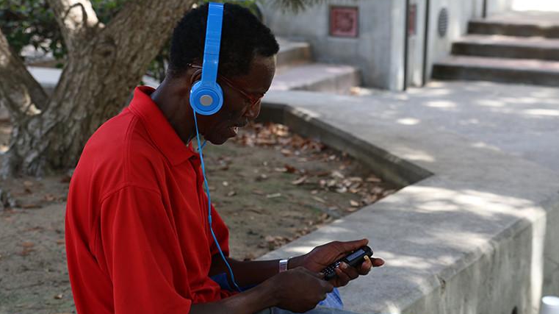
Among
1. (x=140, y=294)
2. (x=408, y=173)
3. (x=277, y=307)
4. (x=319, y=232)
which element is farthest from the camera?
(x=408, y=173)

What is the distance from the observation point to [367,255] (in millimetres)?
2559

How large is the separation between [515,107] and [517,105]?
0.44ft

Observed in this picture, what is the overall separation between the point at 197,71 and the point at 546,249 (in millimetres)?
2789

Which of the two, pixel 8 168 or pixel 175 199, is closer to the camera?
pixel 175 199

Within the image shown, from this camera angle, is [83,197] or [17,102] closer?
[83,197]

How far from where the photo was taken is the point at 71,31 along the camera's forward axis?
5.52 metres

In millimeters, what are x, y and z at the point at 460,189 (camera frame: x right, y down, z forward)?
(985, 175, 4647)

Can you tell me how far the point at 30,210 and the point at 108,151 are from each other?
3182 millimetres

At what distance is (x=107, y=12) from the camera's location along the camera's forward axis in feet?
23.9

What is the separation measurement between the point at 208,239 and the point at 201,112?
0.60m

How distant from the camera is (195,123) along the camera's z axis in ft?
7.44

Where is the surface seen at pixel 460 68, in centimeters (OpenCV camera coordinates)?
(238, -116, 1125)

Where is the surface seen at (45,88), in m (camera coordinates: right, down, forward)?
(-2.10, -0.61, 7.74)

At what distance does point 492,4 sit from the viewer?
13045mm

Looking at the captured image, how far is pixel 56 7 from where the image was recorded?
5.62m

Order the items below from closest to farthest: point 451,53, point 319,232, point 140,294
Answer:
1. point 140,294
2. point 319,232
3. point 451,53

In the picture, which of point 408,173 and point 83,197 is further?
point 408,173

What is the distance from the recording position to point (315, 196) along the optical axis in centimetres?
568

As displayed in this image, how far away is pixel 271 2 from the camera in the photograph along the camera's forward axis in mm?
10995

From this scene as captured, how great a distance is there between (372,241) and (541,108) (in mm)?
6128

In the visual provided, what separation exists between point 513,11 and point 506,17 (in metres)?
1.00

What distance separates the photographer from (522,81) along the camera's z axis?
10.8 meters
